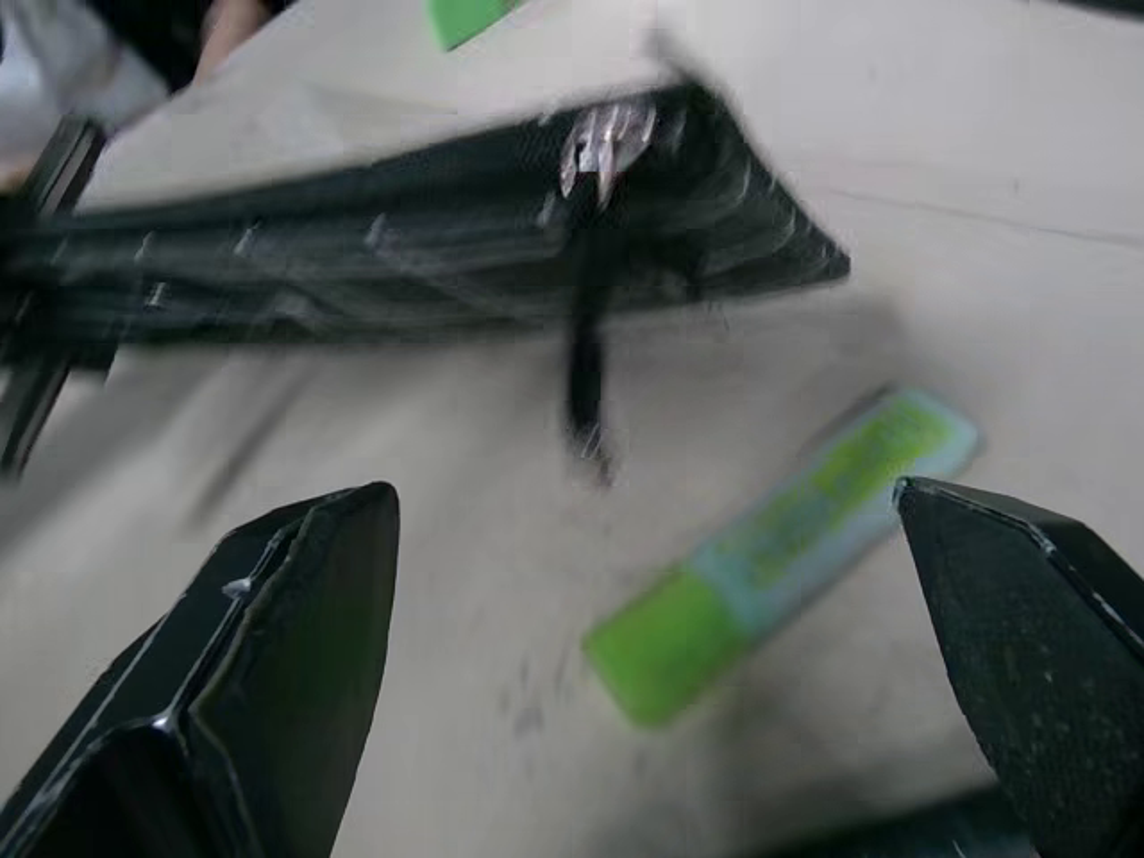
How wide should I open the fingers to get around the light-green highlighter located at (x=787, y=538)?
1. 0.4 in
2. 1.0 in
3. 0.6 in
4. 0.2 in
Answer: 2. 1.0 in
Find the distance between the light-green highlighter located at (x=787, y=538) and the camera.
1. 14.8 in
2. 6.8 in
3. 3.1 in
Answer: 2. 6.8 in
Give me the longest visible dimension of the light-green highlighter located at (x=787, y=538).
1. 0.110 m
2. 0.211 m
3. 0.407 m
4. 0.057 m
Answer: 1. 0.110 m
